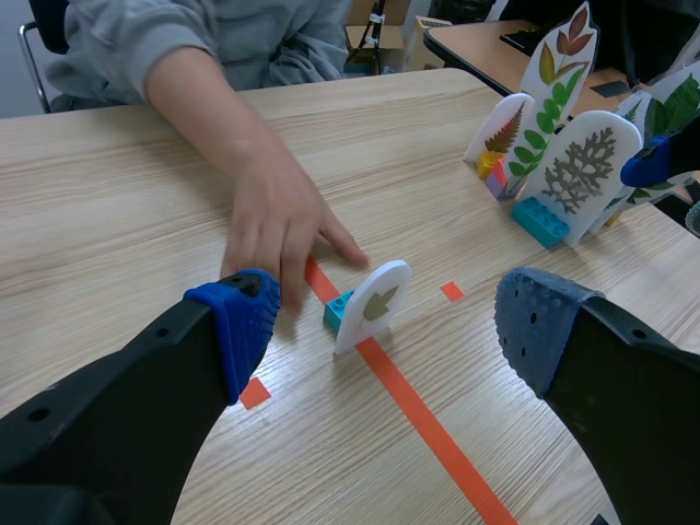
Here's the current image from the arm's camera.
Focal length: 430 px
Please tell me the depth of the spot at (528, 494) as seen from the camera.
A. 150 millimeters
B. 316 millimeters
B.
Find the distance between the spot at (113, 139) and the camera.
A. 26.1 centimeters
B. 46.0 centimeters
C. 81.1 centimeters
B.
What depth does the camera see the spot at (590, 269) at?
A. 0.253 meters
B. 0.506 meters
B.
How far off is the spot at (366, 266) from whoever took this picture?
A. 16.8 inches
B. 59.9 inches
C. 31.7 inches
A.
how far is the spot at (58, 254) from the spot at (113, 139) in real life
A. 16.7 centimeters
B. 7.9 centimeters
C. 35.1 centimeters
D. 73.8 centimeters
A.
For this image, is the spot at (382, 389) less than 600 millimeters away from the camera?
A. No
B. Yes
B.
